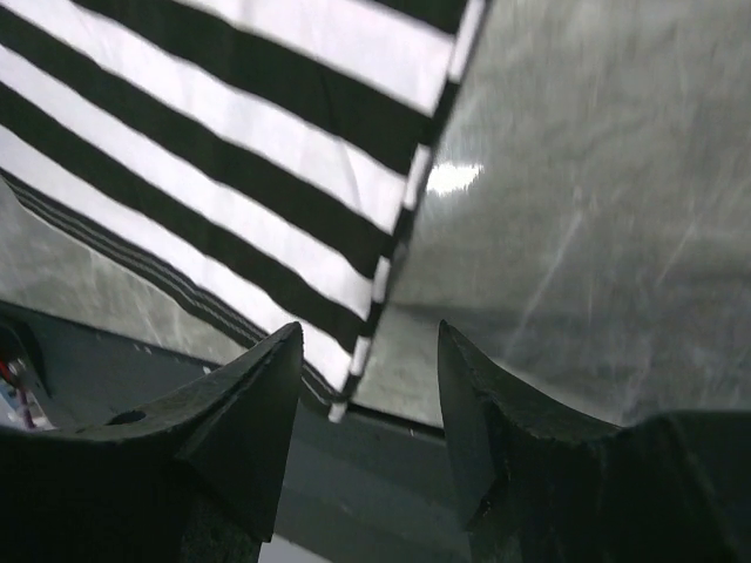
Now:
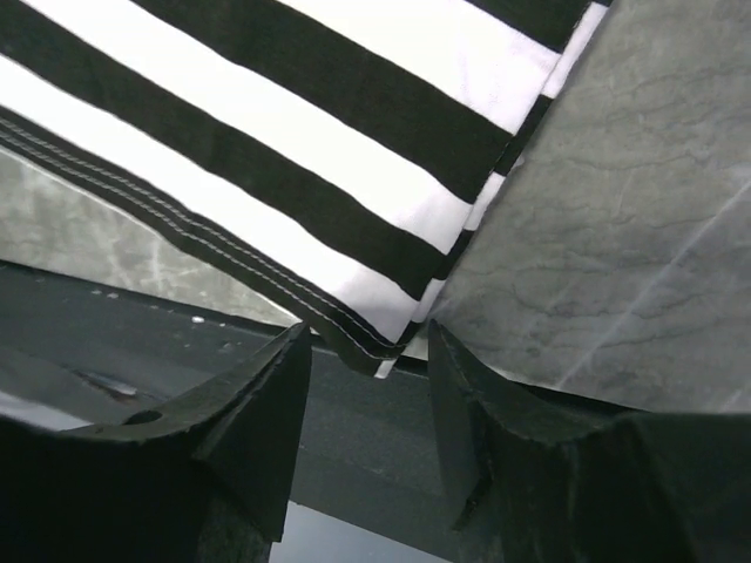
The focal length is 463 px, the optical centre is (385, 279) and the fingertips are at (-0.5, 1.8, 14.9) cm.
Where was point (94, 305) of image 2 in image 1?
[134, 358]
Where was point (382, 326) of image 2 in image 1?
[329, 376]
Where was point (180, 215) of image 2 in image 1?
[189, 288]
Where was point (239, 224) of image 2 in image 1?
[229, 297]
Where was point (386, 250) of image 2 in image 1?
[325, 315]
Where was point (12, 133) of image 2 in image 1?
[81, 229]
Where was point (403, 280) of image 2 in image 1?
[340, 338]
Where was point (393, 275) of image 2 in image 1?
[333, 333]
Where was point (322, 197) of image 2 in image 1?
[280, 275]
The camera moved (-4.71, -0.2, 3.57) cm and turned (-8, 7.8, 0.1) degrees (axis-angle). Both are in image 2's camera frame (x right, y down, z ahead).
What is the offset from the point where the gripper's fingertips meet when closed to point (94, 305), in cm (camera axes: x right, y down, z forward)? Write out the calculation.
In image 1: (134, 358)
Lens distortion: small
Corrected for the turn = (134, 358) rotated by (8, -7.8, -0.1) degrees = (50, 297)
Disparity in x = 50 - 94 = -44 px
Pixels from centre = 50 - 385 = -335 px
Depth = (focal length * move right - pixels from centre * move ahead) / disparity = (463 * (-4.71) - (-335) * 3.57) / (-44) = (-2180.73 - (-1195.95)) / (-44) = -984.78 / (-44) = 22.4 cm
Right of the camera: about -14.3 cm
Down from the camera: about 1.3 cm
From the fingertips = (right, down, depth) - fingertips = (-14.3, 1.3, 22.4) - (-0.5, 1.8, 14.9) = (-13.8, -0.5, 7.5) cm
Between the fingers? no
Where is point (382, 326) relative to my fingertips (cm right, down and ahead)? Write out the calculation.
In image 1: (329, 376)
Lens distortion: small
Corrected for the turn = (329, 376) rotated by (8, -7.8, -0.1) degrees = (265, 312)
Disparity in x = 265 - 382 = -117 px
Pixels from centre = 265 - 385 = -120 px
Depth = (focal length * move right - pixels from centre * move ahead) / disparity = (463 * (-4.71) - (-120) * 3.57) / (-117) = (-2180.73 - (-428.4)) / (-117) = -1752.33 / (-117) = 15.0 cm
Right of the camera = (x - centre x) * depth / focal length = (382 - 385) * 15.0 / 463 = -0.1 cm
Down from the camera = (y - centre y) * depth / focal length = (326 - 279) * 15.0 / 463 = 1.5 cm
From the fingertips = (right, down, depth) - fingertips = (-0.1, 1.5, 15.0) - (-0.5, 1.8, 14.9) = (0.4, -0.3, 0.1) cm
Between the fingers? yes
